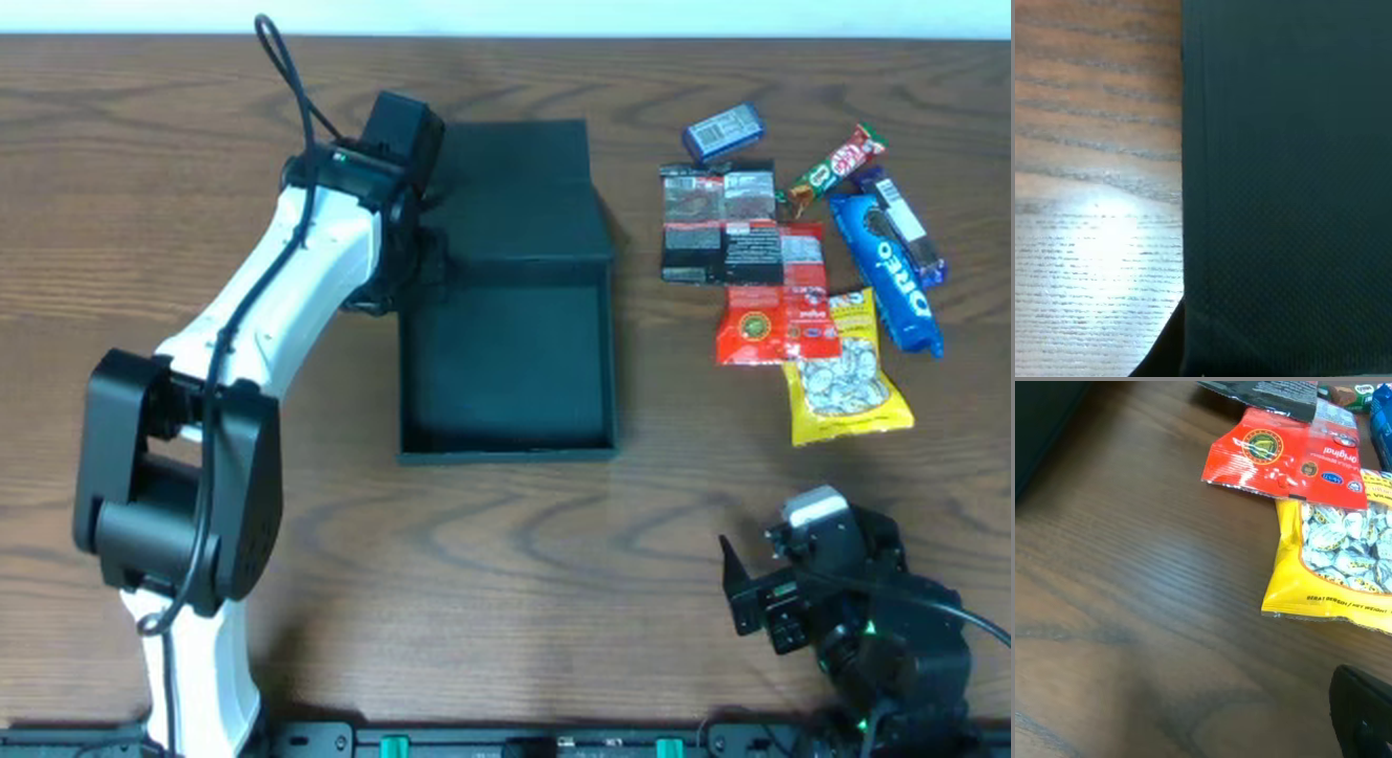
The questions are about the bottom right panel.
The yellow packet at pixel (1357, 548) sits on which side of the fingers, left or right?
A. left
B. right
B. right

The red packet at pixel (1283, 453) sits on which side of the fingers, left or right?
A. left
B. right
B. right

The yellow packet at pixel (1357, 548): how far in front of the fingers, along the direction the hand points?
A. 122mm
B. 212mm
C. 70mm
A. 122mm

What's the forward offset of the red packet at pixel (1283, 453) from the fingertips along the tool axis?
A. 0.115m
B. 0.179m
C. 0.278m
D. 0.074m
B. 0.179m

